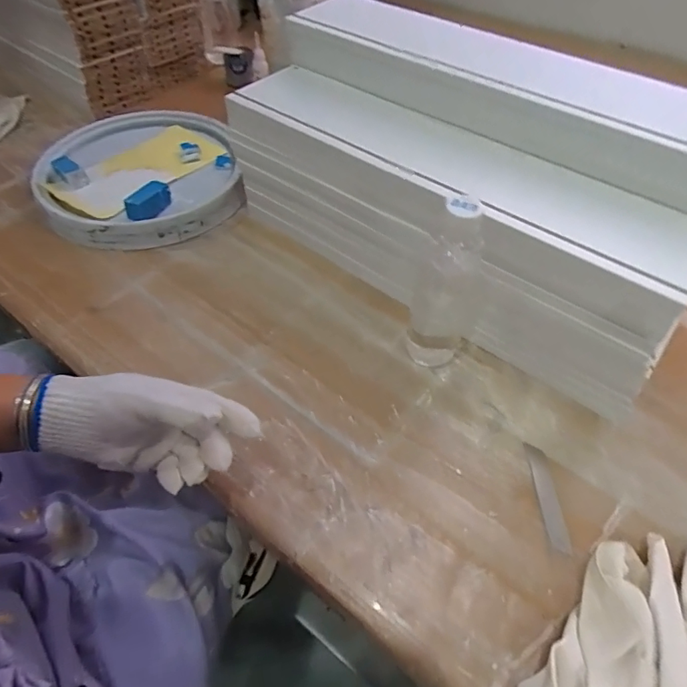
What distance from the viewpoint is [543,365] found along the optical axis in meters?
0.496

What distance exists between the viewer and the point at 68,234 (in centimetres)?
62.5

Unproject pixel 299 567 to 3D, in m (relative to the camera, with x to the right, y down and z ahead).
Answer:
(-0.037, 0.189, 0.412)

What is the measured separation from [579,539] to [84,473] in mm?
513

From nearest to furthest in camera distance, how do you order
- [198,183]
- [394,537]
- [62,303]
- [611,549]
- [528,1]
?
[611,549] → [394,537] → [62,303] → [198,183] → [528,1]

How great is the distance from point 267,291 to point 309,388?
15.1 cm

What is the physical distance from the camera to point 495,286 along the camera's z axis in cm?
46.6

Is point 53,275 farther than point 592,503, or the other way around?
point 53,275

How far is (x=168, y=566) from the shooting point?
0.458 meters

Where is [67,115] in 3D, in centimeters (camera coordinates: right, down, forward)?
(-47.9, -39.7, 85.2)

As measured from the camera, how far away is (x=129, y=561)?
0.462 meters

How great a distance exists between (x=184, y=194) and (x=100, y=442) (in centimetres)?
41.2

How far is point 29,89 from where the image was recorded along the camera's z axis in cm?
89.5

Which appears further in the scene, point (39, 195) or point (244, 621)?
point (244, 621)

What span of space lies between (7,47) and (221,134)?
0.484 meters

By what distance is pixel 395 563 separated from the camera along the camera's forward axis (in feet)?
1.329

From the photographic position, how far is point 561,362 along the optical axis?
1.581 feet

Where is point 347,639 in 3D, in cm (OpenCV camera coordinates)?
(0.7, 50.1, 82.9)

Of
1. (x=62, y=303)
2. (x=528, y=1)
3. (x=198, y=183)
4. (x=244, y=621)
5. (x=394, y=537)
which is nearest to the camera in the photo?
(x=394, y=537)

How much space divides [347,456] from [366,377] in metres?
0.093

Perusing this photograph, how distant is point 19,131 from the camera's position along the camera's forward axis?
77.0 centimetres

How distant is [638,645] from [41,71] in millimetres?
1128
